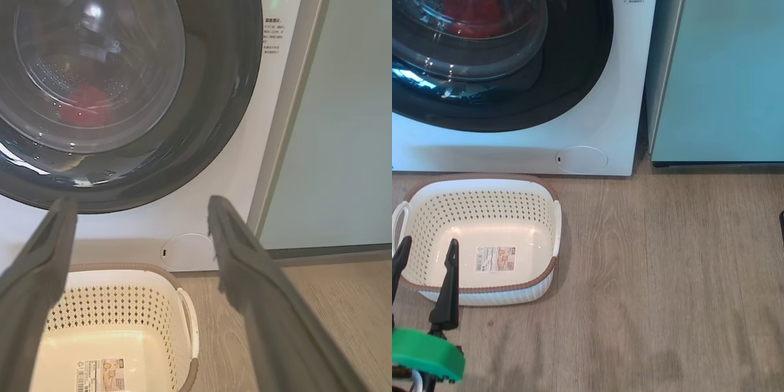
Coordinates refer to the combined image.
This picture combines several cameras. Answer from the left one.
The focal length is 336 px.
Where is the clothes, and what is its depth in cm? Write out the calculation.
Position in the image: (86, 104)
Edge pixels: (69, 100), (110, 115)
Size in pixels = sqrt((110 - 69)^2 + (115 - 100)^2) = 44 px
True size ≈ 6.6 cm
Depth = focal length * true size / size in pixels = 336 * 6.6 / 44 = 50.4 cm
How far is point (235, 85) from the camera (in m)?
0.450
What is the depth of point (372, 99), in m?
0.527
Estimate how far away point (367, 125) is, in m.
0.553
